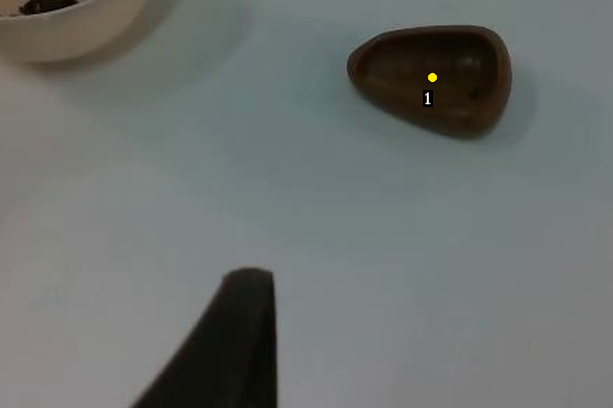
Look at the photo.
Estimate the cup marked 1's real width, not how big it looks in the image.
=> approx. 64 mm
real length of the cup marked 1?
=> approx. 91 mm
